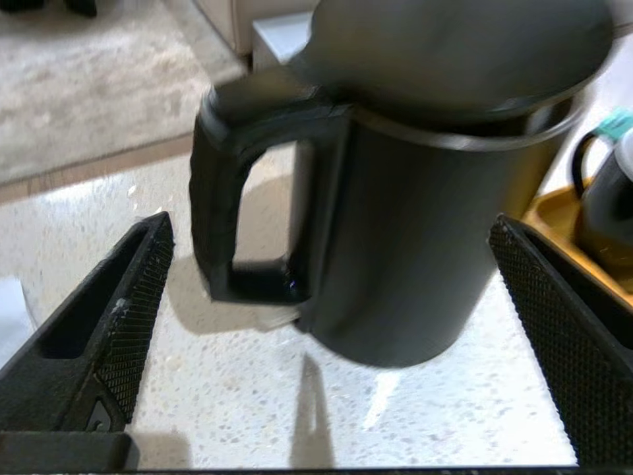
<question>Which is closest to the camera between the spot at (573, 35) and the spot at (128, 56)?</question>
<answer>the spot at (573, 35)</answer>
<question>Depth to the spot at (359, 435), please. [millimetres] A rough figure will do.</question>
<answer>about 249 mm</answer>
<question>Between the spot at (37, 351) and the spot at (488, 144), how much farther out is the latter in millimetres? A rough figure will do.</question>
<answer>about 78 mm</answer>
<question>Of the spot at (83, 247) and the spot at (72, 99), is the latter farther from the camera? Reply YES or NO.</question>
<answer>YES</answer>
<question>how far between the spot at (72, 99) and the spot at (573, 35)
[millimetres] A rough figure will do.</question>
<answer>about 2132 mm</answer>
<question>If I drew a straight line from the spot at (128, 56) to the spot at (488, 144), how long would it be in millimetres? A rough figure will do.</question>
<answer>about 2372 mm</answer>
<question>Could you tell me how far apart the spot at (37, 351) and the spot at (359, 435) really are in millimetres? A rough figure will do.</question>
<answer>about 216 mm</answer>
